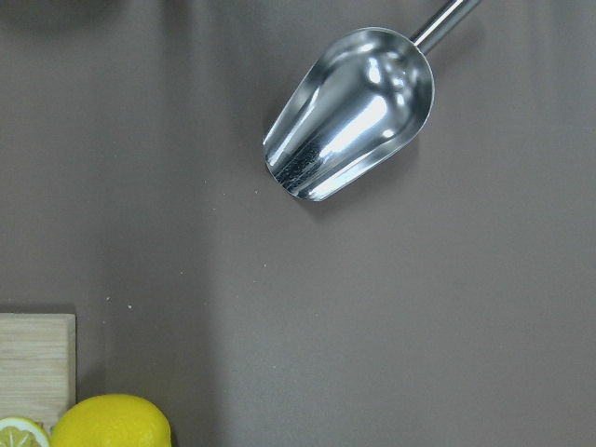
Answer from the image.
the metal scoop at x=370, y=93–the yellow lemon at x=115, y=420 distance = 31.8 cm
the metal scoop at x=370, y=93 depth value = 34.9 cm
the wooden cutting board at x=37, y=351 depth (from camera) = 34.4 cm
